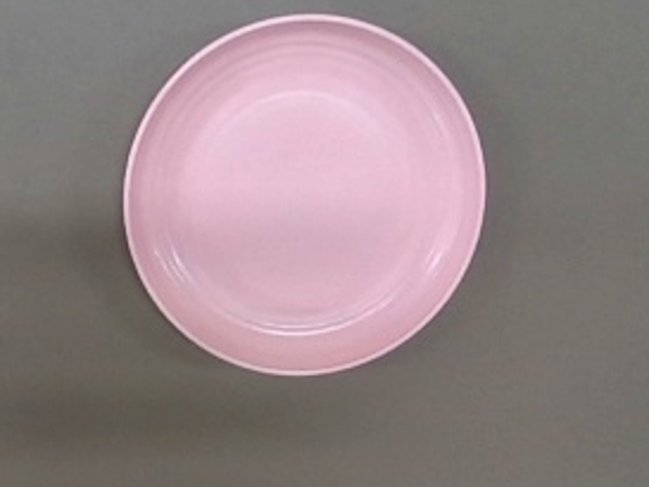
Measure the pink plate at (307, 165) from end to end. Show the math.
Actual size ~ 19.8 cm
Edges: (124, 194), (483, 194)
Size in pixels = 483 - 124 = 359 px
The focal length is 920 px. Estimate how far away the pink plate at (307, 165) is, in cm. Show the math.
Depth = focal length * actual size / size in pixels = 920 * 19.8 / 359 = 50.7 cm
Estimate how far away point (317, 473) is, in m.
0.59
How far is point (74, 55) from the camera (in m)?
0.49
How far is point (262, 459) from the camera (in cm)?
58.7
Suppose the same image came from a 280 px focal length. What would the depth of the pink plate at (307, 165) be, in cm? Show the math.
Depth = focal length * actual size / size in pixels = 280 * 19.8 / 359 = 15.4 cm
